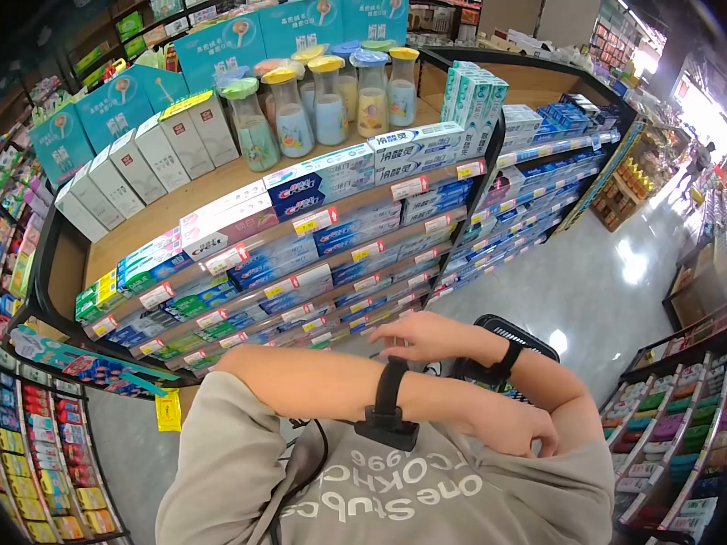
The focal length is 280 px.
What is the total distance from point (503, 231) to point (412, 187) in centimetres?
83.6

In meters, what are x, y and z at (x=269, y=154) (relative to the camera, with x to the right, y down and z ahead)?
(-0.218, -0.273, 0.582)

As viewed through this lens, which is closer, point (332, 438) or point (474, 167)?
point (332, 438)

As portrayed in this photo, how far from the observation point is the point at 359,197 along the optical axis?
1.969 ft

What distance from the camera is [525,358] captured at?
0.347 m

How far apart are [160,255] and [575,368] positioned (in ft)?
7.833

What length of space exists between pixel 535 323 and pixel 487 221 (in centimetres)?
102.2

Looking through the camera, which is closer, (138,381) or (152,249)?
(152,249)

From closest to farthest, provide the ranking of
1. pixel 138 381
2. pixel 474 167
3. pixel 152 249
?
pixel 152 249 < pixel 474 167 < pixel 138 381

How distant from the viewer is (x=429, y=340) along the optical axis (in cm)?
39.0

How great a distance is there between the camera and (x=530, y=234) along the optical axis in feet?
4.984

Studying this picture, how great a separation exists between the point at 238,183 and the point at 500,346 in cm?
67.1

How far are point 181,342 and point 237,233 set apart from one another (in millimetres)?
494

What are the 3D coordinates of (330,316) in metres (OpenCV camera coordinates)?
(-0.135, 0.182, 1.142)

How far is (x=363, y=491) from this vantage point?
224mm

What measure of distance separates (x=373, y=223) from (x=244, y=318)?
0.486 metres

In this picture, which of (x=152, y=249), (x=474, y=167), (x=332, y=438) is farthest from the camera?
(x=474, y=167)

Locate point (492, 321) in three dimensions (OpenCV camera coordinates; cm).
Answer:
(58.0, 21.7, 115.4)

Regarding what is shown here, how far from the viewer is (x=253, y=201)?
503 millimetres

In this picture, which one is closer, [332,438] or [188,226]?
[332,438]

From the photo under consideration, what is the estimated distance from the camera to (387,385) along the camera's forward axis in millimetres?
248

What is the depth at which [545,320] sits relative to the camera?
5.516ft

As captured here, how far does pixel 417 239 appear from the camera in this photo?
2.915 ft
